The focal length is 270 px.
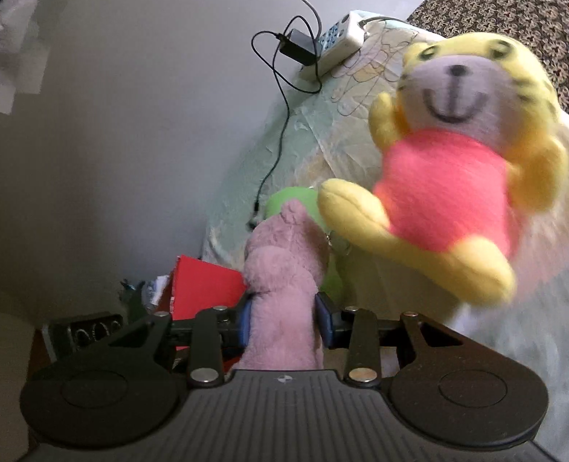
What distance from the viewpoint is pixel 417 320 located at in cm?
7.8

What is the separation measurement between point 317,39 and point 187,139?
16.73 inches

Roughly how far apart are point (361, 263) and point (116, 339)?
0.219 meters

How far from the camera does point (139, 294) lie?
2.984 ft

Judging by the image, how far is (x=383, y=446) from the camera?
0.111 ft

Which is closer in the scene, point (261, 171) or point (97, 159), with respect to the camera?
point (261, 171)

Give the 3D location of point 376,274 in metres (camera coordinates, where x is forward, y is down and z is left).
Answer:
(0.226, 0.038, -0.082)

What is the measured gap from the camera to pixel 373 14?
333 millimetres

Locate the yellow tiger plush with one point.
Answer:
[456,169]

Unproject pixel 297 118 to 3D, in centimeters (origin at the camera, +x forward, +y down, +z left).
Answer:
(48.3, -21.5, -2.3)

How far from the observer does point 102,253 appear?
93.0 cm

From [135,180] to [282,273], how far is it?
2.527 feet

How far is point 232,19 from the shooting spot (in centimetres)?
44.1

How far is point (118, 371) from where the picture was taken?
5.0 cm

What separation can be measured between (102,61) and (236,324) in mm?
702

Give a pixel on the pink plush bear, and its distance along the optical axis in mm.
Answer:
(286, 285), 119 mm

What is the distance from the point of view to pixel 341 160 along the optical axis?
32.0cm

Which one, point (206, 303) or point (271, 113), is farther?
point (271, 113)

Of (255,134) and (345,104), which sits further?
(255,134)
